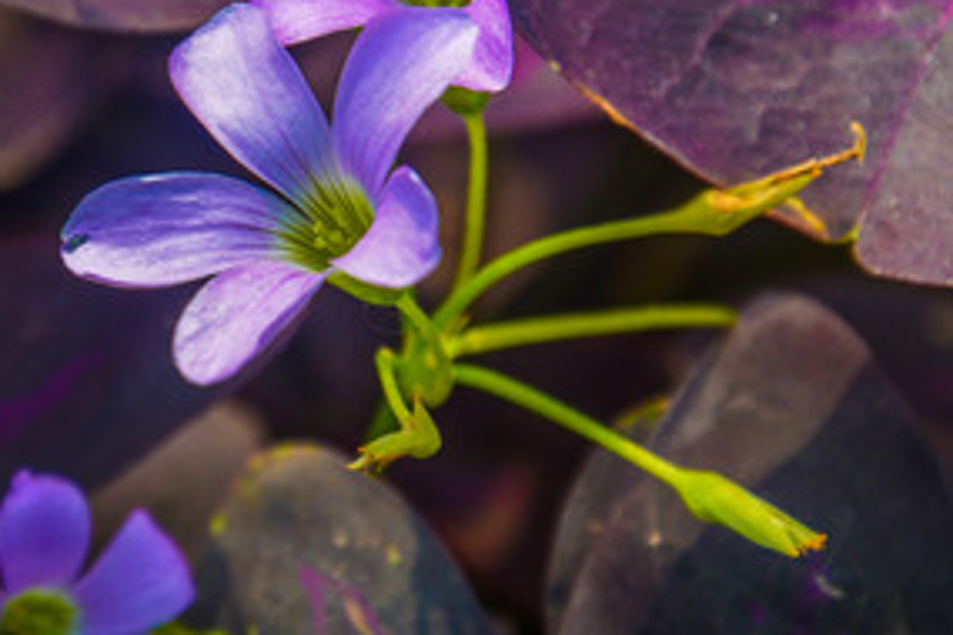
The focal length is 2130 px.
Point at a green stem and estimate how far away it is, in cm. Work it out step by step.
Pixel: (660, 469)
Edges: (456, 365), (814, 549)
Span in the image = sqrt((814 - 456)**2 + (549 - 365)**2) = 403 px
Physical span ~ 2.1 cm
Distance from the camera = focal length * physical span / span in the image = 2130 * 2.1 / 403 = 11.1 cm
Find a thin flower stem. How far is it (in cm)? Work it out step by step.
Pixel: (590, 325)
Edges: (449, 342), (733, 312)
Span in the image = sqrt((733 - 449)**2 + (342 - 312)**2) = 286 px
Physical span ~ 1.7 cm
Distance from the camera = focal length * physical span / span in the image = 2130 * 1.7 / 286 = 12.7 cm
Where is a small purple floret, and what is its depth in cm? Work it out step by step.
Pixel: (299, 188)
Edges: (118, 285), (466, 21)
Span in the image = sqrt((466 - 118)**2 + (285 - 21)**2) = 437 px
Physical span ~ 2.2 cm
Distance from the camera = focal length * physical span / span in the image = 2130 * 2.2 / 437 = 10.7 cm
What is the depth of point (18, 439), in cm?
13.2
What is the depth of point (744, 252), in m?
0.167
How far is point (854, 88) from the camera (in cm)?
12.2
